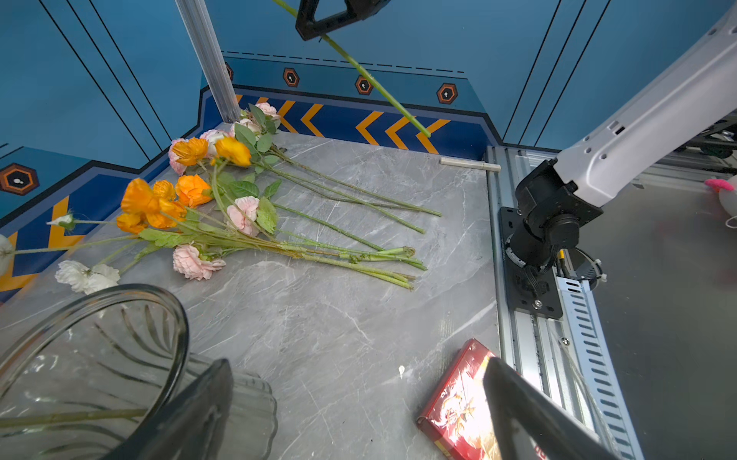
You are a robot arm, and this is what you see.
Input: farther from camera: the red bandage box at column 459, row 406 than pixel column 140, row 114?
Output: No.
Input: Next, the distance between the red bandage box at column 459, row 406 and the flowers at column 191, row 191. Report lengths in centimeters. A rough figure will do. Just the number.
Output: 53
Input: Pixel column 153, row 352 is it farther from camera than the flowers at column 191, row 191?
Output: No.
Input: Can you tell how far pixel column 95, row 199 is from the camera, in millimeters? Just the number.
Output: 504
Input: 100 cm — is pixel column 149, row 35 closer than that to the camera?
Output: Yes.
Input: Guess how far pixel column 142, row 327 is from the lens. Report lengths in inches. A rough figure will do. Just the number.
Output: 7
